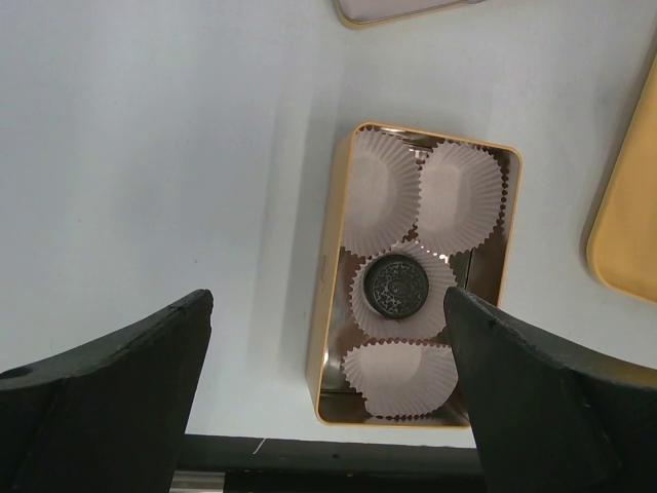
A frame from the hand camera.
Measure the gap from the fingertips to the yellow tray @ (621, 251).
30.6 cm
